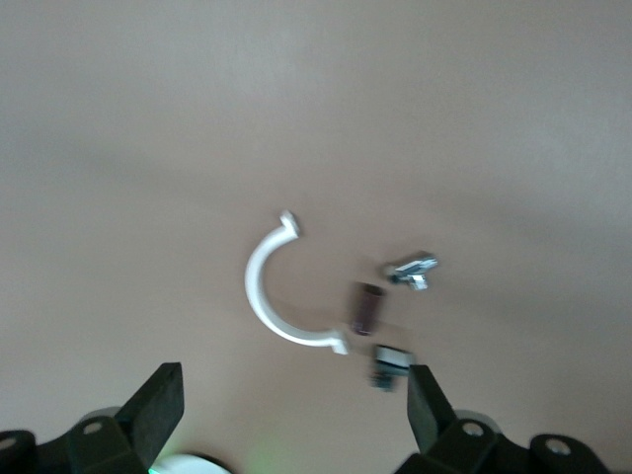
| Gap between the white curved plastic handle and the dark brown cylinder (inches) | 0.7 |
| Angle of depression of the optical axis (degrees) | 72 |
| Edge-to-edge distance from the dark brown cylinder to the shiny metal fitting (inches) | 0.6 |
